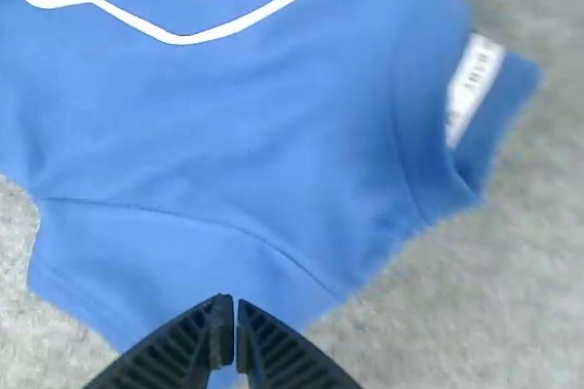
What distance is the collar tag from the camera at? 7.4 inches.
What distance is the blue shirt from the camera at? 7.8 inches.
Confirm or deny: the collar tag is wider than 1 inch. Write 1 for yes and 0 for no. 0
